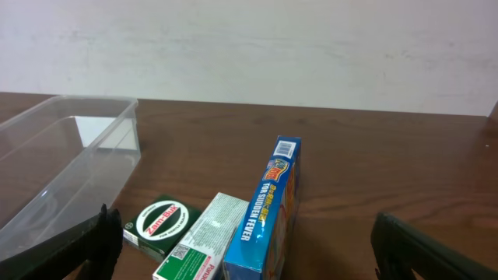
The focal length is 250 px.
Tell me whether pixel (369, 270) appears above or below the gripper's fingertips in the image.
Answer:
In the image, pixel (369, 270) is below the gripper's fingertips.
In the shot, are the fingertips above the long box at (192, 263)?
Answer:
Yes.
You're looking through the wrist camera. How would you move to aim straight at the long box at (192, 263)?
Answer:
Shift 5.1 cm left and 13.0 cm down.
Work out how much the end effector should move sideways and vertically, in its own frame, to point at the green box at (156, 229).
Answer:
It's 9.6 cm left and 12.6 cm down in the gripper's frame.
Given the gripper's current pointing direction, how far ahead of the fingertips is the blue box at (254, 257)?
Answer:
The blue box at (254, 257): 4.2 cm.
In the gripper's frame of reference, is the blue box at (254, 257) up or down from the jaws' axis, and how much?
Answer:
Around 6.3 cm down, I think.
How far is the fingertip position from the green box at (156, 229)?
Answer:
About 20.5 cm.
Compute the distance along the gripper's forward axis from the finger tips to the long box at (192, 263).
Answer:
9.2 cm more.
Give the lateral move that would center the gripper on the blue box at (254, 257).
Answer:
I'd say 0.5 cm right.
